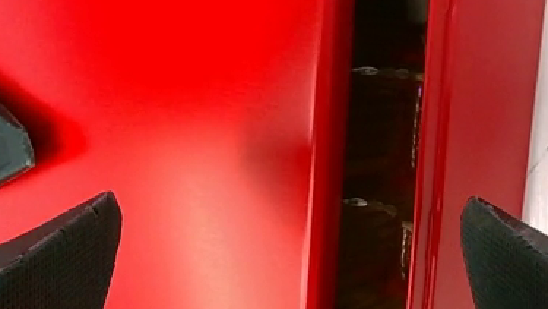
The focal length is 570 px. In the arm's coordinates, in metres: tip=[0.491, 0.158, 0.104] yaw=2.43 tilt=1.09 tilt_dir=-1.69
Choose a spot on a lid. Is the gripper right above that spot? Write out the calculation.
Lid: at (161, 35)
Spot straight below the gripper: (382, 199)
Offset right in the picture ≈ -0.057 m
Offset up in the picture ≈ 0.051 m
Picture right, in the arm's axes = (cos(yaw), sin(yaw)) = (cos(2.43), sin(2.43)) = (-0.757, 0.653)
Picture up, in the arm's axes = (-sin(yaw), cos(yaw)) = (-0.653, -0.757)
Move = offset right × picture right + offset up × picture up = -0.057 × (-0.757, 0.653) + 0.051 × (-0.653, -0.757) = (0.010, -0.076) m
New position = tip + move = (0.491, 0.158) + (0.010, -0.076) = (0.501, 0.082) m
Length of the move = √(0.010² + (-0.076)²) = 0.077 m
Lined up (within 0.02 m)? 0.077 ≥ 0.02, so no
